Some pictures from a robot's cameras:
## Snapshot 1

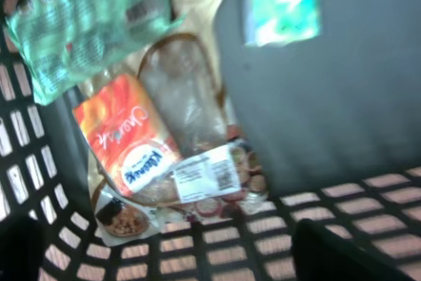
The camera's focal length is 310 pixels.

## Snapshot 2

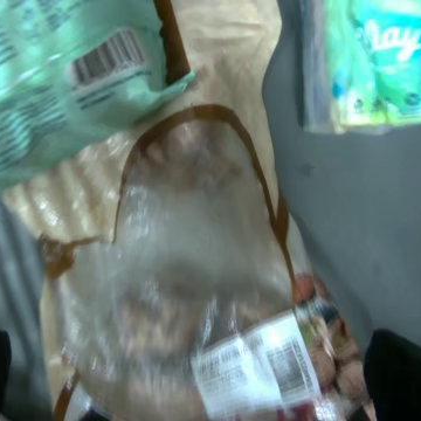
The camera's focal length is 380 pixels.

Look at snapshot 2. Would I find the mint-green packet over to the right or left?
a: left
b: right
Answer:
b
